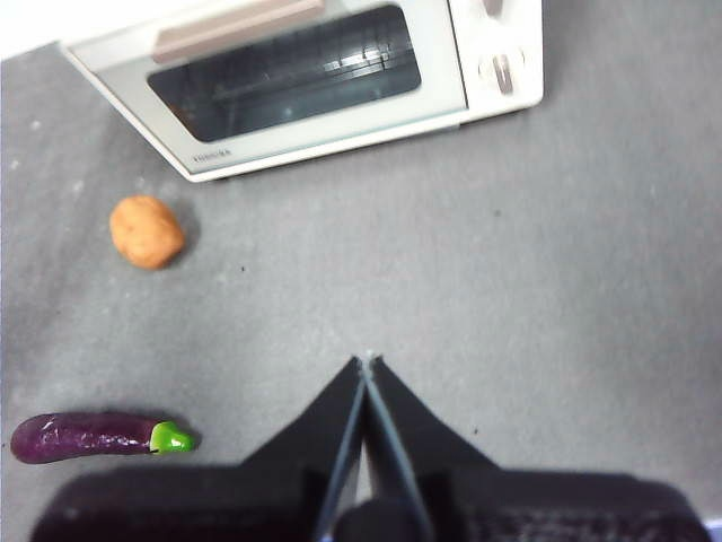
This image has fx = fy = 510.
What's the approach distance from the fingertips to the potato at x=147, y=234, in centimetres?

Estimated 34.9 cm.

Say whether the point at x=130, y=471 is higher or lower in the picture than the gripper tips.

In the picture, the point at x=130, y=471 appears lower than the gripper tips.

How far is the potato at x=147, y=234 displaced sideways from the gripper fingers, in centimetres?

Maybe 21.1 cm left.

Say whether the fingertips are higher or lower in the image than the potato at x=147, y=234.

In the image, the fingertips appear lower than the potato at x=147, y=234.

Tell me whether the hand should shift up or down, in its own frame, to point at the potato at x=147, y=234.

You'd move down.

